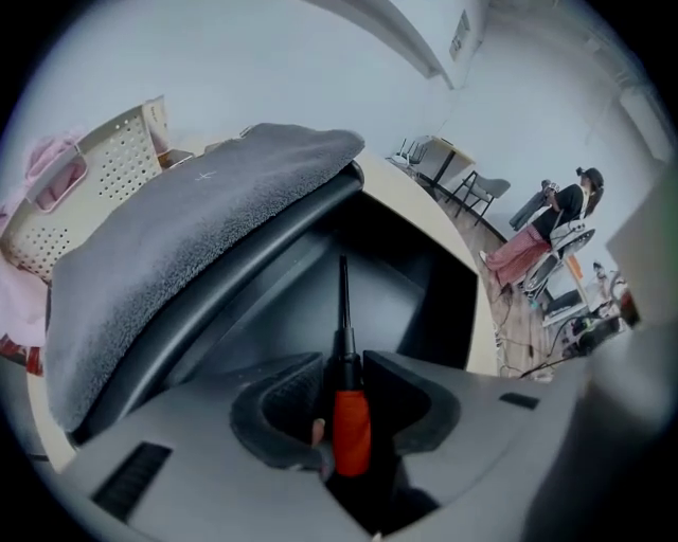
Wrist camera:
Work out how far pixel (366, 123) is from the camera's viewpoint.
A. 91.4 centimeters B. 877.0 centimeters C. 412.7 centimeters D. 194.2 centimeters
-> A.
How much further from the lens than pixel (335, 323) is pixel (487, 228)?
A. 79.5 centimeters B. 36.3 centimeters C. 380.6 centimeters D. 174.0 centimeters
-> D.
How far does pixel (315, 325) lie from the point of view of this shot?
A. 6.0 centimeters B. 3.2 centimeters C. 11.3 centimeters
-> C.
